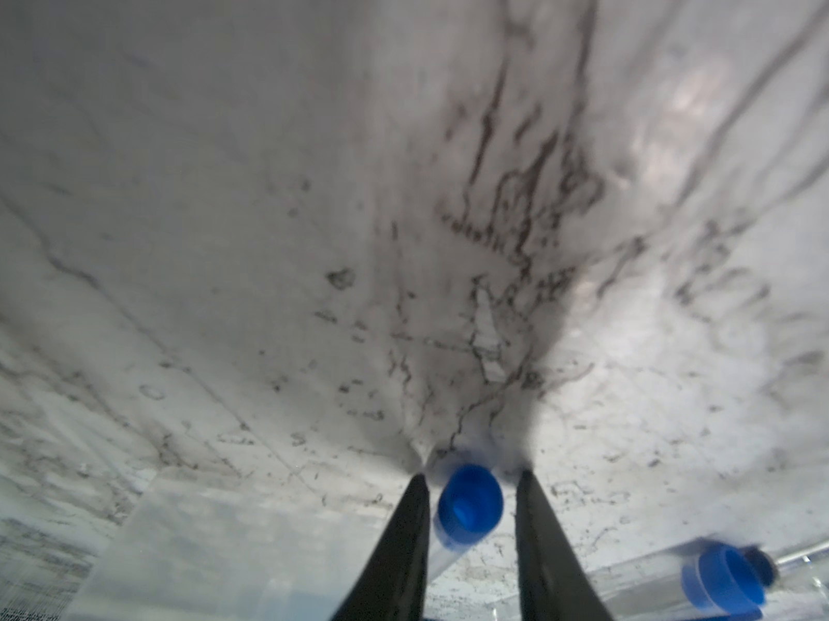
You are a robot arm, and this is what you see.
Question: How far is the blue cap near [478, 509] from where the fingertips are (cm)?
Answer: Approximately 1.2 cm.

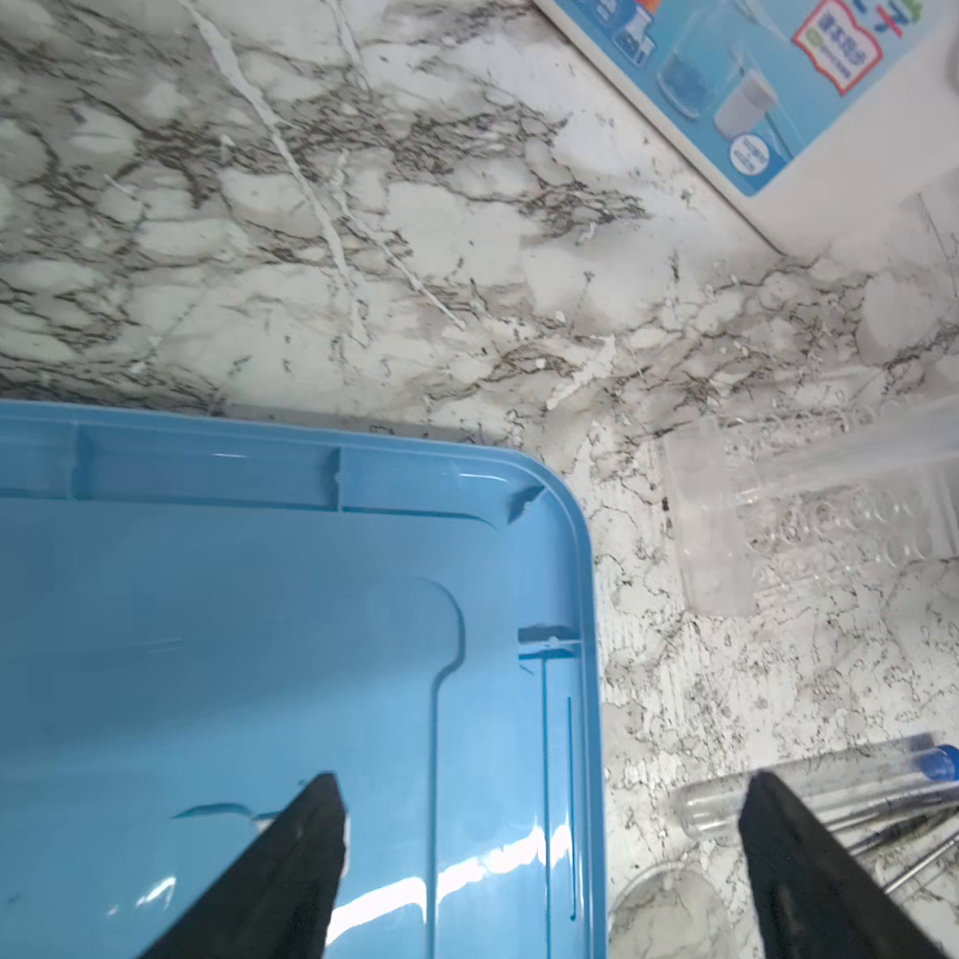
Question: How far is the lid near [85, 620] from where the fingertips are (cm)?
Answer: Approximately 14.9 cm.

